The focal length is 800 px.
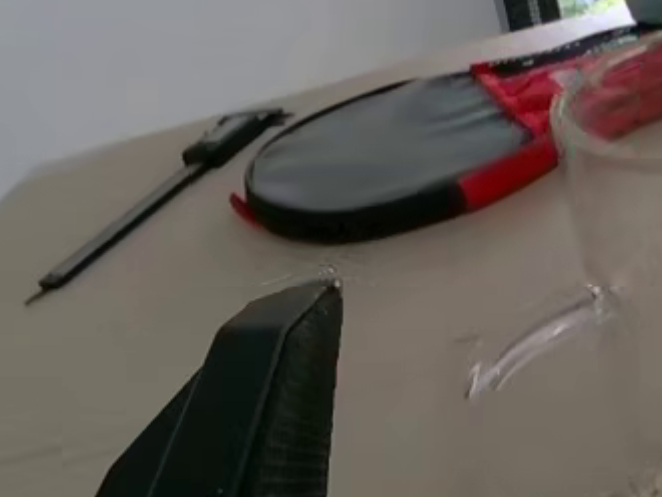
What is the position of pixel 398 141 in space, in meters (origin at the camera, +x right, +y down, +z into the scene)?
(0.040, -0.061, 0.441)

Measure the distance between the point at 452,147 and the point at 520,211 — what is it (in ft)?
0.22

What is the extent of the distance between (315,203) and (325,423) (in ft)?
1.04

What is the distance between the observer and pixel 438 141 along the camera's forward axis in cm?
42.0

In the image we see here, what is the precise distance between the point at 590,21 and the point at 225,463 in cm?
57.2

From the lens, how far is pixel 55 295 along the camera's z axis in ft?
1.50

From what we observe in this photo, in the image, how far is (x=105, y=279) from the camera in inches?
17.80

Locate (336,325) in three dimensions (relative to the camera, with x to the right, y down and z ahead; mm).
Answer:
(1, 9, 96)

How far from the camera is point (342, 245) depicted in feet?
1.26

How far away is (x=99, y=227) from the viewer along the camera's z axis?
535 millimetres

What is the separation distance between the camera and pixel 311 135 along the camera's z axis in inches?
19.89

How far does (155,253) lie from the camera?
0.46 meters

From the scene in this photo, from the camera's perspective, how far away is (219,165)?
0.56 m

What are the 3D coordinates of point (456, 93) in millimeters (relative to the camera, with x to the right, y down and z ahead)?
(79, -96, 480)

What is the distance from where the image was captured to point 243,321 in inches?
3.33
